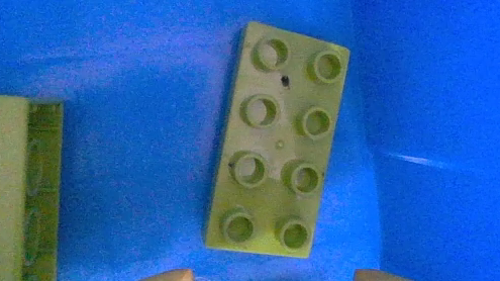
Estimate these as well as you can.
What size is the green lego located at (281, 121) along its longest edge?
Approximately 2.5 in.

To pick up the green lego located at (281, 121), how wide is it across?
Close to 1.2 in.

